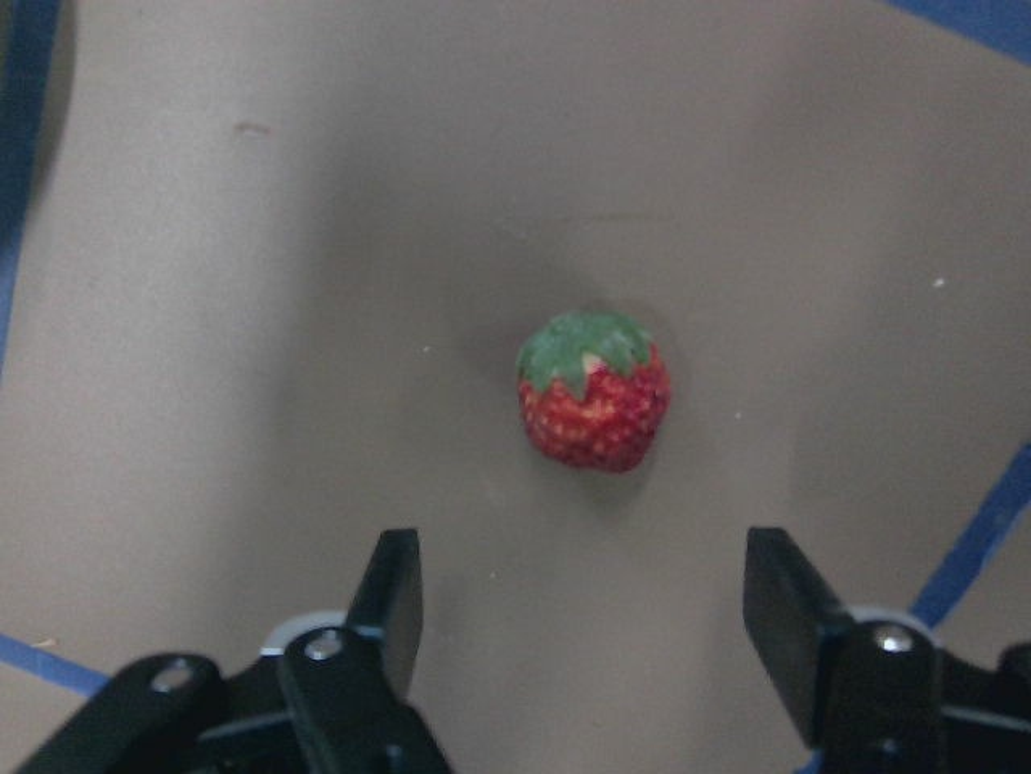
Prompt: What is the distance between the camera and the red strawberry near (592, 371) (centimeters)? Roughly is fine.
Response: 15

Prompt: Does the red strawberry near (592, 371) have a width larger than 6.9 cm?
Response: No.

